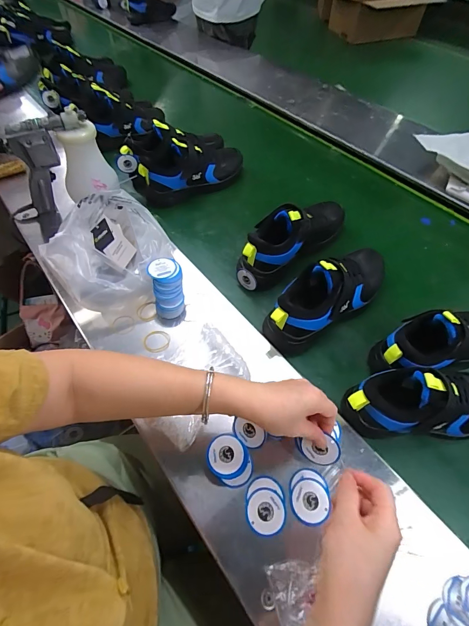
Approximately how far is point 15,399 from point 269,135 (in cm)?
94.8

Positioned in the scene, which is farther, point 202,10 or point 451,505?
point 202,10

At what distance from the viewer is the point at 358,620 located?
273mm

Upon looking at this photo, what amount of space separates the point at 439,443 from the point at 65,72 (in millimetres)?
1265

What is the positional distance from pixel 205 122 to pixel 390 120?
1.823ft

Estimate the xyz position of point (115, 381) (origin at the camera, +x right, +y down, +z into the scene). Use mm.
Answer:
(-131, 73, 360)

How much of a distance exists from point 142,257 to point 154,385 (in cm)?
27.5

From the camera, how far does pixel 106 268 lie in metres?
0.54

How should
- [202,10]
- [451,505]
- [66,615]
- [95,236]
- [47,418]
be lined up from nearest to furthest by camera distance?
[66,615], [47,418], [451,505], [95,236], [202,10]

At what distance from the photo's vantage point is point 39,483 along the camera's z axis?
10.79 inches

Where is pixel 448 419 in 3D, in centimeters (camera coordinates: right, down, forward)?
(28.6, 14.0, 45.5)

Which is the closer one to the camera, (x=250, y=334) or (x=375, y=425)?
(x=375, y=425)

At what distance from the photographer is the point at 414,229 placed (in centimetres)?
73.3

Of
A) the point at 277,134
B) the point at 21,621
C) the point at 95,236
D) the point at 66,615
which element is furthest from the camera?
the point at 277,134

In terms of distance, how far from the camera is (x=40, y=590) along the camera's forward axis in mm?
252

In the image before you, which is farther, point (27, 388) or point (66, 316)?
point (66, 316)

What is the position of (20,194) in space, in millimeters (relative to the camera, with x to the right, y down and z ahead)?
(-539, -300, 774)

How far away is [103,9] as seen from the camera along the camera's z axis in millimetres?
1372

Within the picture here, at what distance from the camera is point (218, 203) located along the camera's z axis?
77.2 cm

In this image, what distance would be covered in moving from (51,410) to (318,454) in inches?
12.68

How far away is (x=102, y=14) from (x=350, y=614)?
6.772 ft

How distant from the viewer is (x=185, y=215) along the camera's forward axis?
0.75 m

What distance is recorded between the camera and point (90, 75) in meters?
0.94
